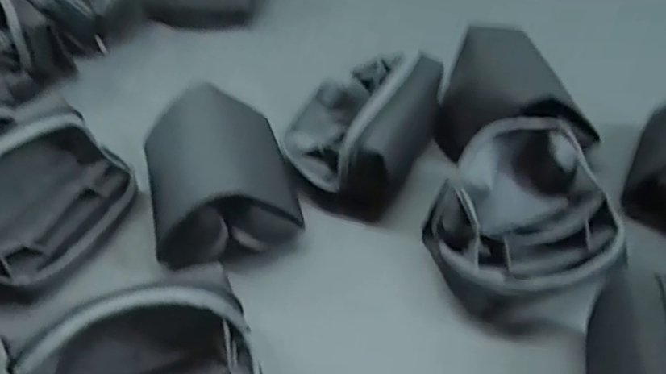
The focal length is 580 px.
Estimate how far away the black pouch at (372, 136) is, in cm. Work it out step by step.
Opposite edges: (433, 58), (341, 212)
Physical span ≈ 19.2 cm
Span in pixels = √((433 − 341)² + (212 − 58)²) = 179 px
Depth = focal length × physical span / span in pixels = 580 × 19.2 / 179 = 62.2 cm
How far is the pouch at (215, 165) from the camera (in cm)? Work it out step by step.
Opposite edges: (206, 83), (247, 247)
Physical span ≈ 16.3 cm
Span in pixels = √((247 − 206)² + (247 − 83)²) = 169 px
Depth = focal length × physical span / span in pixels = 580 × 16.3 / 169 = 55.9 cm
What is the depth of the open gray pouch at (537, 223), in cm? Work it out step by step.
Opposite edges: (521, 116), (521, 322)
Physical span ≈ 18.9 cm
Span in pixels = 322 − 116 = 206 px
Depth = focal length × physical span / span in pixels = 580 × 18.9 / 206 = 53.2 cm
